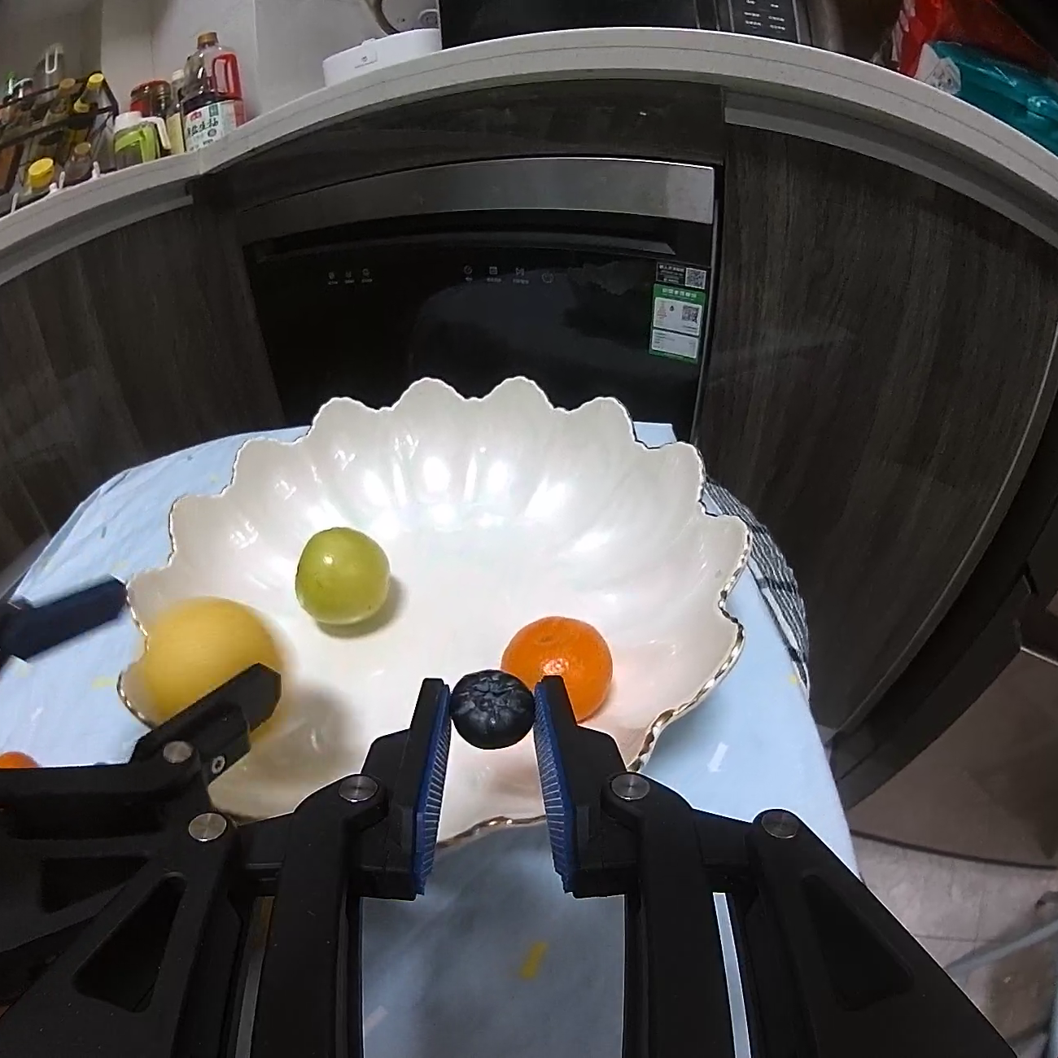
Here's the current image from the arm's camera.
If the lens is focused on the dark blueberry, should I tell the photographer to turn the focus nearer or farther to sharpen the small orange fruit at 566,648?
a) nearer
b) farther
b

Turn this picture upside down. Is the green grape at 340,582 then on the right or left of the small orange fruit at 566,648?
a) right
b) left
a

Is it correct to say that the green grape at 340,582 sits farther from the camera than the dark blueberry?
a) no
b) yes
b

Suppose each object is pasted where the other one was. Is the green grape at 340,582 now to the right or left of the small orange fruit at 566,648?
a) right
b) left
a

